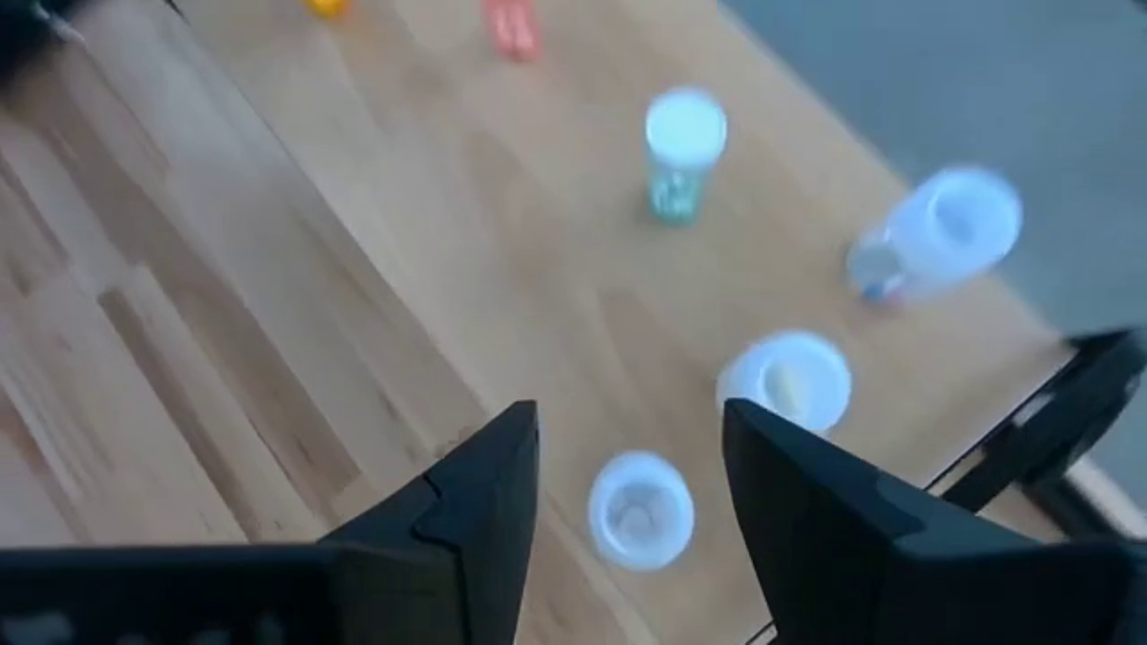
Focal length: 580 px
If the white cap at pixel [687, 128] were pushed straight toward the white bottle at pixel [945, 235], which way would it move from the camera's view, right or left?
Answer: Right.
If sunlight bounced off a mirror at the white cap at pixel [687, 128] and landed on the white bottle at pixel [945, 235], which way in the frame would the reflected light travel, left or right?
Answer: Right.
